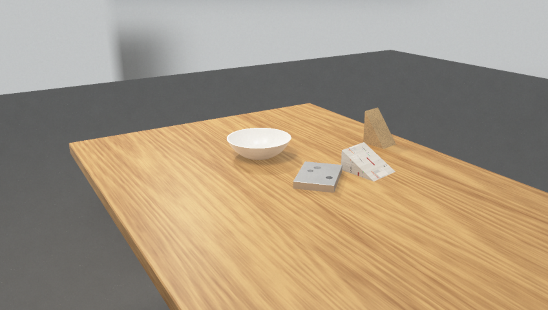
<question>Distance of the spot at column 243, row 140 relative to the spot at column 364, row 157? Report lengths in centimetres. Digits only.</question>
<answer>30.1</answer>
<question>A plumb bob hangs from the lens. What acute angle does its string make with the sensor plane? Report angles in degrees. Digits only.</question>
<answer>21</answer>
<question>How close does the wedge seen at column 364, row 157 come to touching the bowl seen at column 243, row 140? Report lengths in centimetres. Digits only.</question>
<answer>12.8</answer>
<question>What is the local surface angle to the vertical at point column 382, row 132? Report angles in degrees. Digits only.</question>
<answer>37</answer>
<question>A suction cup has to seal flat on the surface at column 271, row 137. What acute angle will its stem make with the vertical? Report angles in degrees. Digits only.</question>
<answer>54</answer>
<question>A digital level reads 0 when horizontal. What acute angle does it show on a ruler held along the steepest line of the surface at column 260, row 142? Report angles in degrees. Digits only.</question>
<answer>42</answer>
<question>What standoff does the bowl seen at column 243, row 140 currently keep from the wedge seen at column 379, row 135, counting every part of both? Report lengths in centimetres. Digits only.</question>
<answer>19.3</answer>
